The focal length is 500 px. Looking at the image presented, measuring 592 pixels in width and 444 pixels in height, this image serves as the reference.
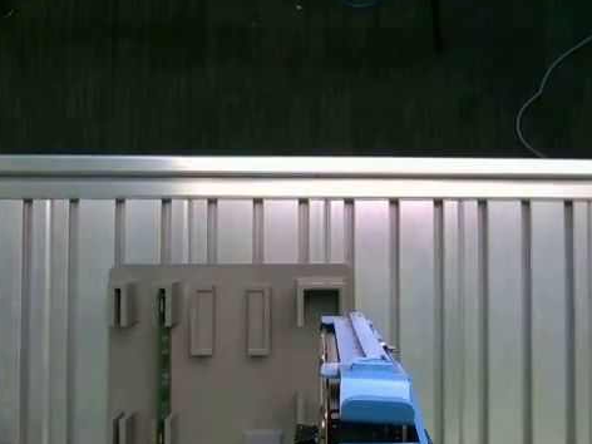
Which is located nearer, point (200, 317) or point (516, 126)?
point (200, 317)

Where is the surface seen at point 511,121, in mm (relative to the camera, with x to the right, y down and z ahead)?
(562, -264, 1261)

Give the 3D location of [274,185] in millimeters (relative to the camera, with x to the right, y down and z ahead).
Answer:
(-18, -32, 437)

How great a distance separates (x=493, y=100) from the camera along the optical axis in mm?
1264

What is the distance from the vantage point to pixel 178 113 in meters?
1.28

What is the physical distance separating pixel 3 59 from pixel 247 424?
1.27 m

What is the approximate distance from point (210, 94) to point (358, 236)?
951mm

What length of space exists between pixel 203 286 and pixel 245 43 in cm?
100.7

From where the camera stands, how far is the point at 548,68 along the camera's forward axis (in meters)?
1.26

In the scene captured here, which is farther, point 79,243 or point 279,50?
point 279,50

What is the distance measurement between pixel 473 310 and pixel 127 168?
32.7cm

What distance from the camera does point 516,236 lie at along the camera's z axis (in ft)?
1.41

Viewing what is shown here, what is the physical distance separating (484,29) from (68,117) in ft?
3.58

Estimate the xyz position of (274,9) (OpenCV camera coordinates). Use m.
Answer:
(-0.054, -0.544, 1.286)

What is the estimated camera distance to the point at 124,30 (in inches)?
51.11

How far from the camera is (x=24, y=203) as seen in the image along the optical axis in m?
0.45

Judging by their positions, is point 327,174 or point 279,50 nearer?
point 327,174

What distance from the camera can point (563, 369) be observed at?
1.383 ft

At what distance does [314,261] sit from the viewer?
0.43 metres

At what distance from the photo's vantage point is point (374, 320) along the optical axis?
42.8cm

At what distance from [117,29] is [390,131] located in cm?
74.1
